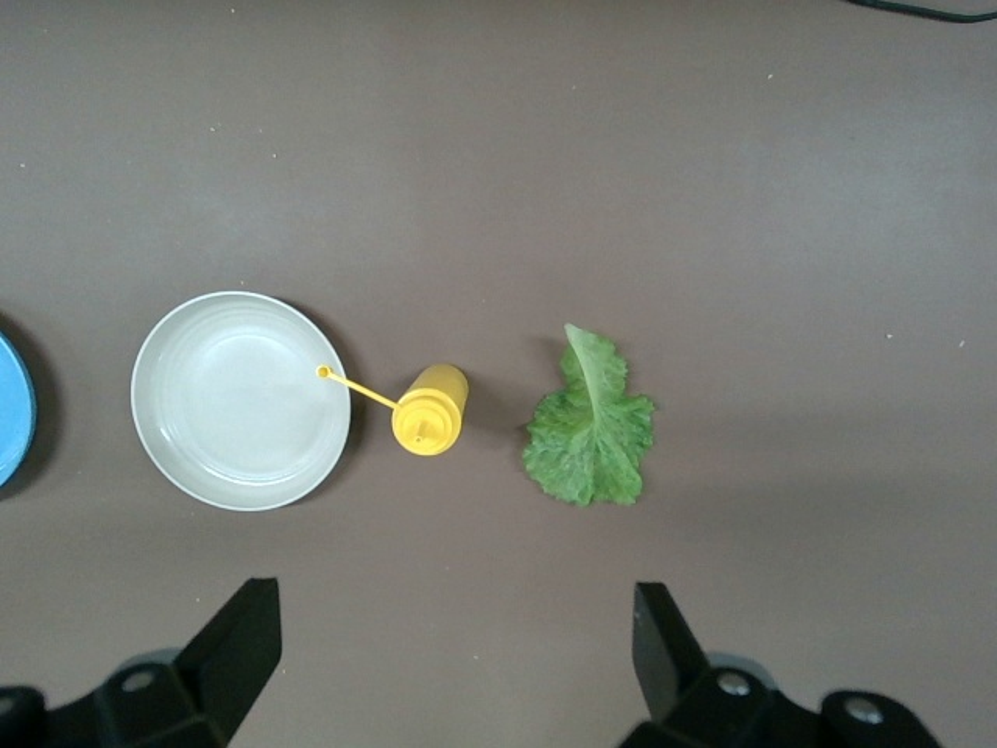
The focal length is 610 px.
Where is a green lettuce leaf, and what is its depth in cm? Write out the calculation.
Location: (591, 429)
Endpoints: (568, 503), (622, 357)
Apparent size = √((622 - 568)² + (503 - 357)²) = 156 px
True size ≈ 14.1 cm
Distance from the camera = focal length × true size / apparent size = 610 × 14.1 / 156 = 55.1 cm
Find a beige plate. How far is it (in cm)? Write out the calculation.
Location: (236, 402)
Endpoints: (131, 401), (351, 401)
Apparent size = 351 - 131 = 220 px
True size ≈ 19.8 cm
Distance from the camera = focal length × true size / apparent size = 610 × 19.8 / 220 = 54.9 cm
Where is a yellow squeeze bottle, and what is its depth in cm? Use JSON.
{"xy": [429, 409], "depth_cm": 40.0}
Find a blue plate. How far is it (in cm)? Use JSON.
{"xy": [10, 409], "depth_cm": 55.0}
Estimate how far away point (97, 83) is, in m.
0.523
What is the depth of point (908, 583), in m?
0.563
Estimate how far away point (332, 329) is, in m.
0.547
